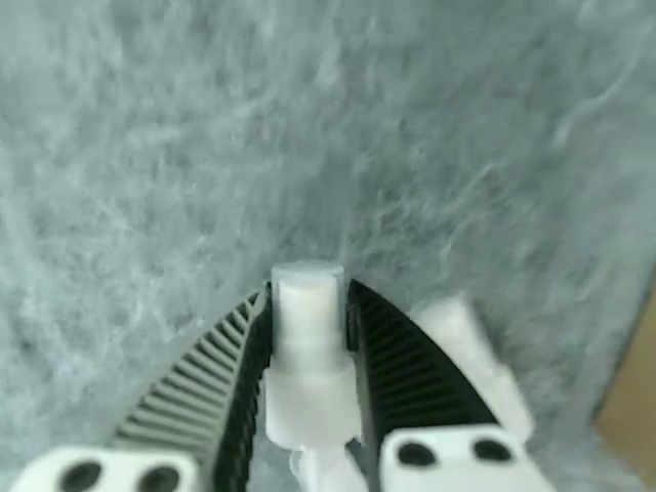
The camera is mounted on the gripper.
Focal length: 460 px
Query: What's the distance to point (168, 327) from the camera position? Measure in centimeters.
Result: about 13.3 centimeters
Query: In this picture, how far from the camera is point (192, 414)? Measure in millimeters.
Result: about 86 millimeters
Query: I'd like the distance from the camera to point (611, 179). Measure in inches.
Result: about 5.0 inches
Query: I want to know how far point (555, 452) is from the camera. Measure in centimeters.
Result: about 15.7 centimeters
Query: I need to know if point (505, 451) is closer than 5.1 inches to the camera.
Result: yes
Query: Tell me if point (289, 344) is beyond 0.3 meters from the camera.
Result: no
